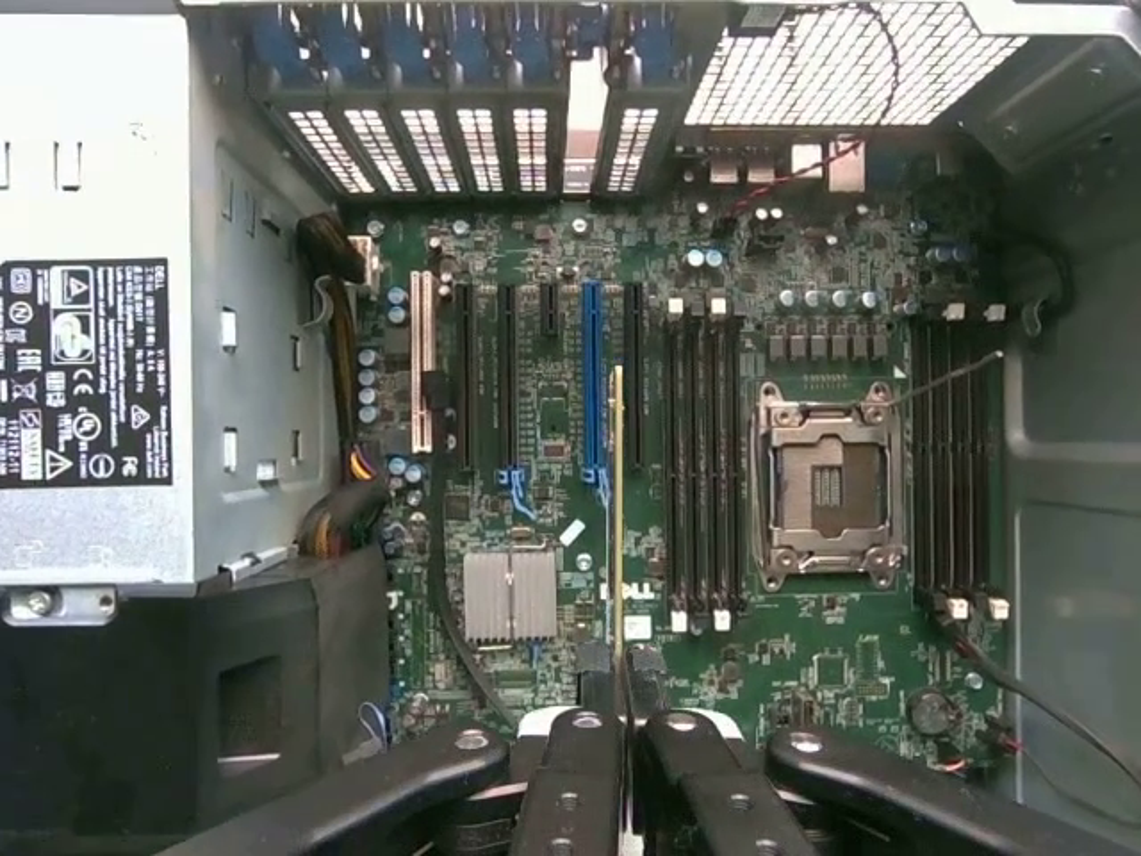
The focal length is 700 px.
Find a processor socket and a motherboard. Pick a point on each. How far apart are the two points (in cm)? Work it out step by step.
Processor socket: at (826, 462), depth ≈ 34.4 cm
Motherboard: at (690, 423), depth ≈ 34.2 cm
Difference across the image ≈ 7.0 cm
Depth difference = 34.4 − 34.2 = 0.2 cm
Distance = √(difference across the image² + depth difference²) = √(7.0² + 0.2²) = 7.0 cm
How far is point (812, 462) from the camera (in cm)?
34.4
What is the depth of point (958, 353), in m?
0.347
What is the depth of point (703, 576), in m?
0.342
